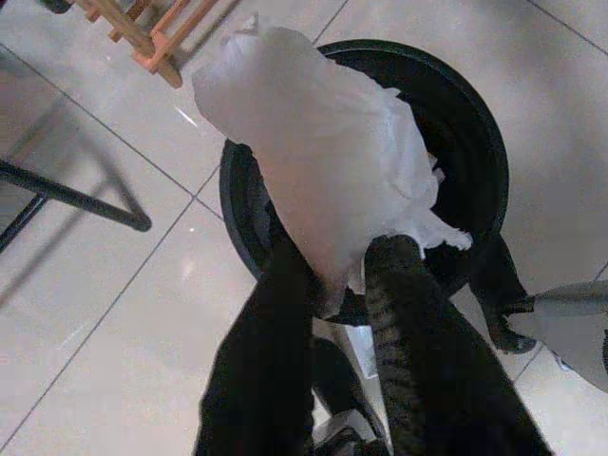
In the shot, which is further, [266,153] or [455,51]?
[455,51]

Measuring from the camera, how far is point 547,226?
572mm

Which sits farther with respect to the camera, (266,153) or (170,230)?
(170,230)

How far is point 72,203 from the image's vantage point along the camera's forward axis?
1.549ft

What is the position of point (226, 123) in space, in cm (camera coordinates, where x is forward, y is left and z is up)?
(8.7, 1.8, 2.4)

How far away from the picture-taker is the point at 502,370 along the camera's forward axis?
0.064m

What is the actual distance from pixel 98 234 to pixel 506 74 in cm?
68.2

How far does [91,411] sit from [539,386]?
679 millimetres

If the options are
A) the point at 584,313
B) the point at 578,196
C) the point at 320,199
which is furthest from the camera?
the point at 578,196

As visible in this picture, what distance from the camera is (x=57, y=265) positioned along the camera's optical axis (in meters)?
0.603

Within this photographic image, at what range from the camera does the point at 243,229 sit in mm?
359

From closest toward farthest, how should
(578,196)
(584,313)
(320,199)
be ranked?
(320,199) < (584,313) < (578,196)

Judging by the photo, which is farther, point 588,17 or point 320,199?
point 588,17

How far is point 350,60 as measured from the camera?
13.60 inches

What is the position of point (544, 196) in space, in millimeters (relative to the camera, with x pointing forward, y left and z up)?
(576, -359, 49)

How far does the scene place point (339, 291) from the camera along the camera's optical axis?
0.261 feet

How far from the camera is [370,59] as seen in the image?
34.7 centimetres

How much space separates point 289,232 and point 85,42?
70.3 centimetres

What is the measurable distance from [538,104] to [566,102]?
0.044 meters

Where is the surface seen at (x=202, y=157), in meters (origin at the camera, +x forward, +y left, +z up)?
(0.598, 0.161, 0.111)

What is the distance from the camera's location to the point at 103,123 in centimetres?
60.7

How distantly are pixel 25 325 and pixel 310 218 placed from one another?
70.5 cm

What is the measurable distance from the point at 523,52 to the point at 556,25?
6.6 cm
